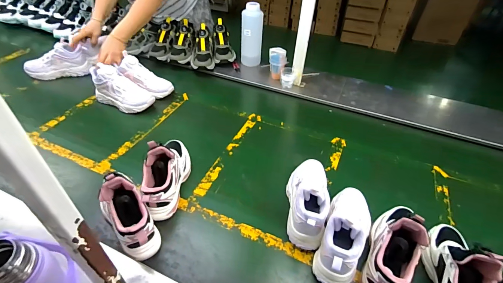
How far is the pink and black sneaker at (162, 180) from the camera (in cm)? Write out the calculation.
Edges: (170, 140), (160, 221)
True size across the line of sight ≈ 21.4 cm
Apparent size = √((170 - 160)² + (221 - 140)²) = 82 px
Focal length ≈ 270 px
Depth = focal length × true size / apparent size = 270 × 21.4 / 82 = 70.5 cm
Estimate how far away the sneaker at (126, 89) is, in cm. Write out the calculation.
Edges: (89, 68), (145, 109)
True size across the line of sight ≈ 25.3 cm
Apparent size = √((145 - 89)² + (109 - 68)²) = 69 px
Depth = focal length × true size / apparent size = 270 × 25.3 / 69 = 99.0 cm
